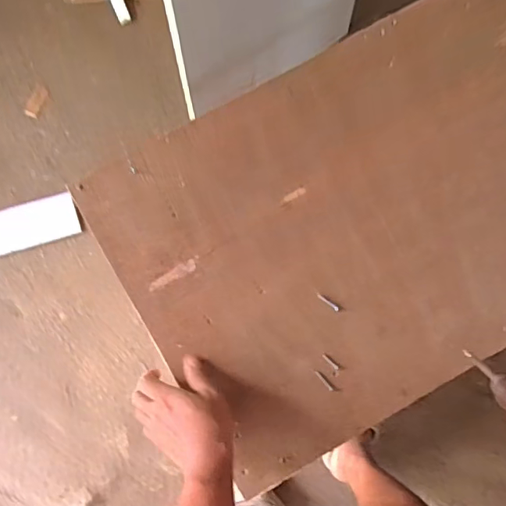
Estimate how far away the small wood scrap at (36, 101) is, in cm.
125.9
